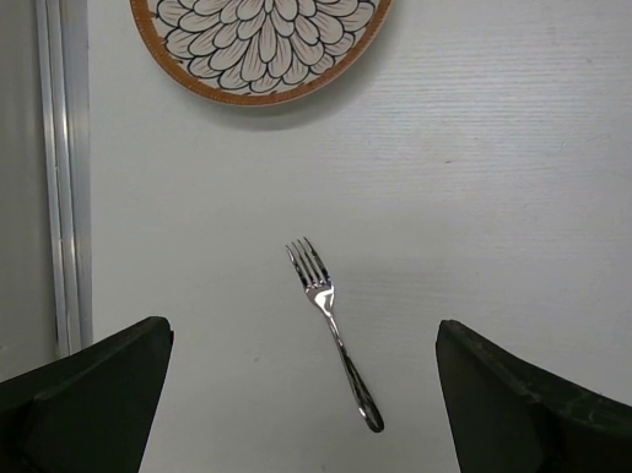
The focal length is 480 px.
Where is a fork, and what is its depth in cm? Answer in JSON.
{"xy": [318, 283], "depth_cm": 38.6}
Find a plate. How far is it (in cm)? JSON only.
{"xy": [244, 41], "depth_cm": 37.9}
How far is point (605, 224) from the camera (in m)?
0.339
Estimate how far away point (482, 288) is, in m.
0.361
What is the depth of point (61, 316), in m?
0.472
